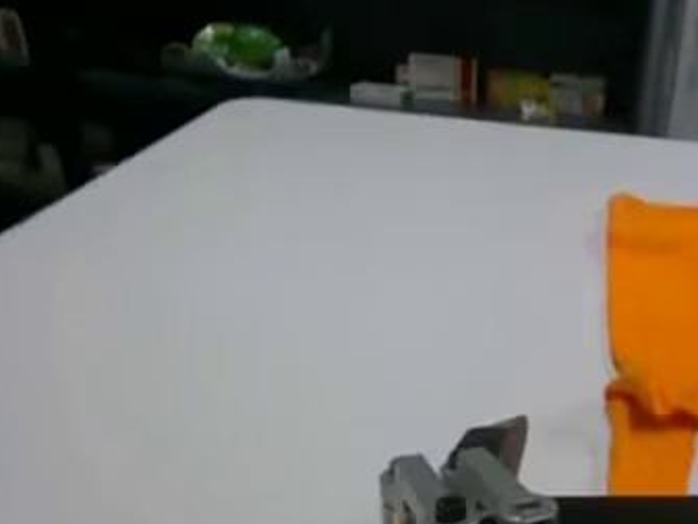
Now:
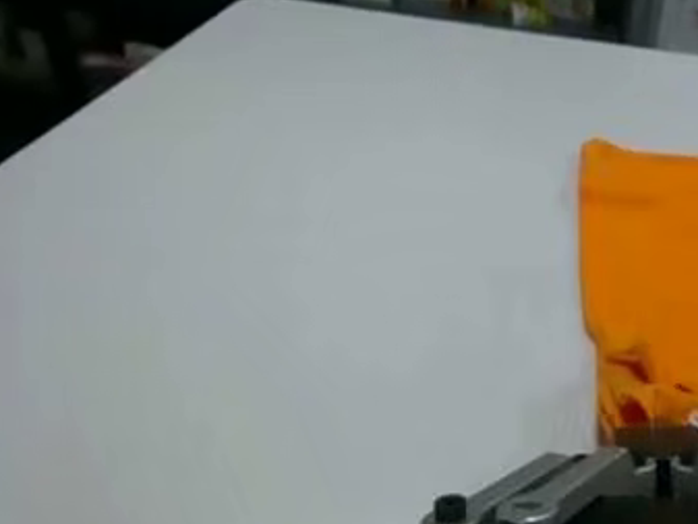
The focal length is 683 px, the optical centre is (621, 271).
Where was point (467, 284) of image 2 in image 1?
[453, 429]
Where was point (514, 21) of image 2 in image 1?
[523, 117]
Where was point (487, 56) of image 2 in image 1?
[489, 150]
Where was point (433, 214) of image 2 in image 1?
[417, 335]
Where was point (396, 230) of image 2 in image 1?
[369, 359]
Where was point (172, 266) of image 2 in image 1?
[76, 418]
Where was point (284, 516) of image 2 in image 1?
out of view
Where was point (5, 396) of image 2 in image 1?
out of view
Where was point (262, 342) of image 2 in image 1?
out of view
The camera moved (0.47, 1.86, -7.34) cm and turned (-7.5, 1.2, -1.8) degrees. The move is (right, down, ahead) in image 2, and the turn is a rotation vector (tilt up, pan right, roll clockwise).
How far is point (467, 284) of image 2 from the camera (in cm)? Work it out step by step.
Same point in image 1: (453, 429)
Lens distortion: small
With the camera's turn undone = (453, 429) rotated by (7.5, -1.2, 1.8) degrees = (438, 332)
Parallax in y = 332 - 284 = 48 px
Pixels from centre = 332 - 271 = 61 px
Depth = (focal length * move down - pixels from centre * move ahead) / parallax = (683 * 1.86 - 61 * (-7.34)) / 48 = (1270.38 - (-447.74)) / 48 = 1718.12 / 48 = 35.8 cm
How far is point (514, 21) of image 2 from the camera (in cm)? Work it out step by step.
Same point in image 1: (523, 117)
Lens distortion: small
With the camera's turn undone = (523, 117) rotated by (7.5, -1.2, 1.8) degrees = (511, 16)
Parallax in y = 16 - 21 = -5 px, too small to triangulate
Depth ≈ 172.2 cm
